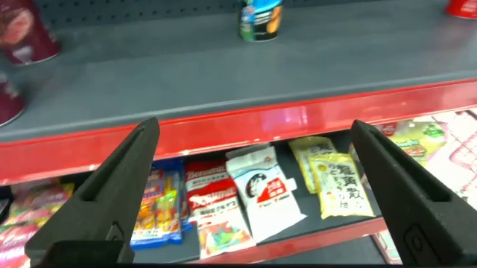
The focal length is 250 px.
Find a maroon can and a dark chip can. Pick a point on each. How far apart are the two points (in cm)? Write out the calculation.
Maroon can: at (28, 45), depth ≈ 32.9 cm
Dark chip can: at (258, 11), depth ≈ 34.9 cm
Gap in the image plane ≈ 32.0 cm
Depth gap = 34.9 - 32.9 = 2.0 cm
Total distance = √(gap in the image plane² + depth gap²) = √(32.0² + 2.0²) = 32.1 cm
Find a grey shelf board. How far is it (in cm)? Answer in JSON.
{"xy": [171, 68], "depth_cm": 32.6}
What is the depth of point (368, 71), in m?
0.311
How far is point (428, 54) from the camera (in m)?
0.344
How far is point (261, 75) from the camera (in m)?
0.307
